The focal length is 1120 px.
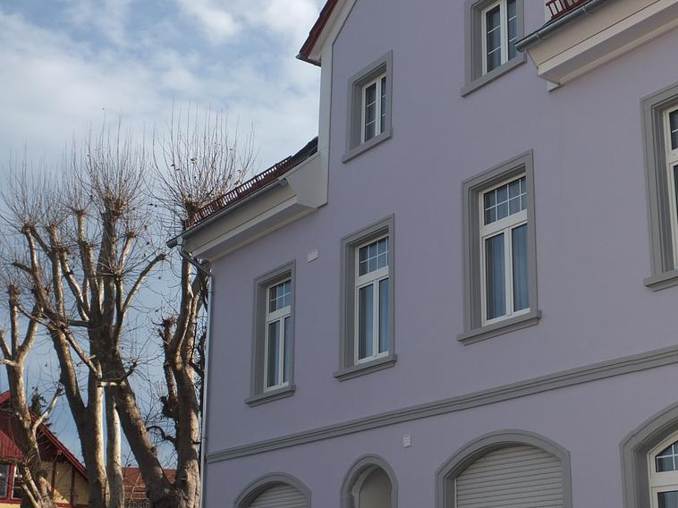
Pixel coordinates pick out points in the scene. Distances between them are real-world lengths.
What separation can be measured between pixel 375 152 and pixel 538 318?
13.7 feet

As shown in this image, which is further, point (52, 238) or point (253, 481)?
point (52, 238)

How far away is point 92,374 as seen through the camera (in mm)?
21524

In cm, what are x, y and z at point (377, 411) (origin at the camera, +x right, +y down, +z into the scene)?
(48, 193, 1372)

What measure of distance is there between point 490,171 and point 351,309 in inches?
123

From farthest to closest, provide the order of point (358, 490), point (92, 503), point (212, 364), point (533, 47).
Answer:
1. point (92, 503)
2. point (212, 364)
3. point (358, 490)
4. point (533, 47)

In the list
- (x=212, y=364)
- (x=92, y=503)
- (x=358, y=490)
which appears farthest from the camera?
(x=92, y=503)

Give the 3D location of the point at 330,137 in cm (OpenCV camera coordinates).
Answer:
(-12, -166, 1598)

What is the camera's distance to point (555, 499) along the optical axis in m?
11.1

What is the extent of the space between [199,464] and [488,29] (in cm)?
917

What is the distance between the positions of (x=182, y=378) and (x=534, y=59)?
10715mm

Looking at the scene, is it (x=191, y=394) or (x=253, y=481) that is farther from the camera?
(x=191, y=394)

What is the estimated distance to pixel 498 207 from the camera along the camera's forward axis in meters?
12.7

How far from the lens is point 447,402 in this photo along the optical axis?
1255 centimetres

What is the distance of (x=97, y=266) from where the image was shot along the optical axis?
21.9m

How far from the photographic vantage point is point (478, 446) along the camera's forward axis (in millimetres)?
11963

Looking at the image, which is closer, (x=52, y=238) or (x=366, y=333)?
(x=366, y=333)

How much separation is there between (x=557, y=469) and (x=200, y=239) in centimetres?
852

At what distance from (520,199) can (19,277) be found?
14.5 m

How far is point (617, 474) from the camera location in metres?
10.2

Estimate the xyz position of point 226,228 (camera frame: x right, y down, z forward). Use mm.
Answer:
(-1737, -394, 17404)

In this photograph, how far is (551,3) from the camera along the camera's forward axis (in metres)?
11.7

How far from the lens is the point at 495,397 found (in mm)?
11890
